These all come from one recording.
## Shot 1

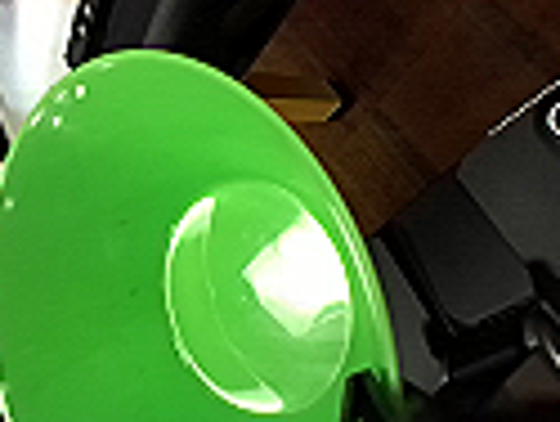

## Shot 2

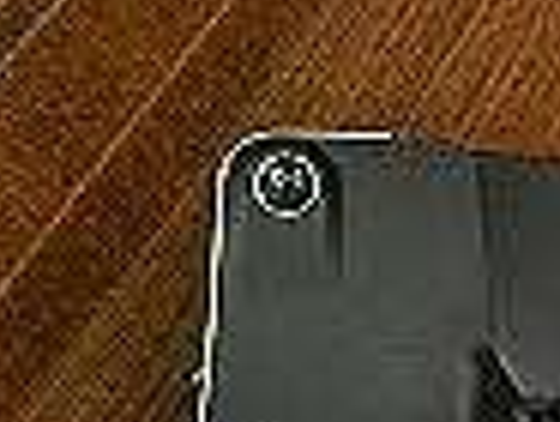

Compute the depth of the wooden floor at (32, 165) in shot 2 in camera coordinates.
72.9 centimetres
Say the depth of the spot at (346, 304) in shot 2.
42.5 centimetres
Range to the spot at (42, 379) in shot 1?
17.9 centimetres
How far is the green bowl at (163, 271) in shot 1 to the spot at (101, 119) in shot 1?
7.5 centimetres
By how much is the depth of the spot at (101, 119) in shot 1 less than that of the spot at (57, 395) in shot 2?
50.8 centimetres
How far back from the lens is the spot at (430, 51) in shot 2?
80.7 centimetres
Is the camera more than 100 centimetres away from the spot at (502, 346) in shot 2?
no
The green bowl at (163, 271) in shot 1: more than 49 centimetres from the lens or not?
no
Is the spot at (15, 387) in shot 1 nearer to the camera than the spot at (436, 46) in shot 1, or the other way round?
the spot at (15, 387) in shot 1
